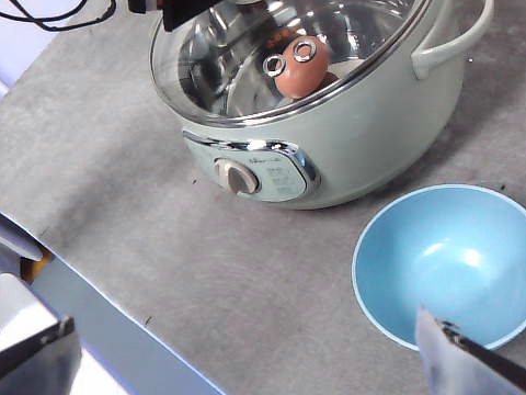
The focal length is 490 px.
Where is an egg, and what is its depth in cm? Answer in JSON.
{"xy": [301, 69], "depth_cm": 42.2}
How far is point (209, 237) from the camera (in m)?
0.487
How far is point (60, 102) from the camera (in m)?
0.727
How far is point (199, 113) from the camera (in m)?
0.379
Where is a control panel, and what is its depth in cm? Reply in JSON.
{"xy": [250, 171], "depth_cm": 38.0}
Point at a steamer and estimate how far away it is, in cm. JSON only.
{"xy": [332, 138], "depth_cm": 34.8}
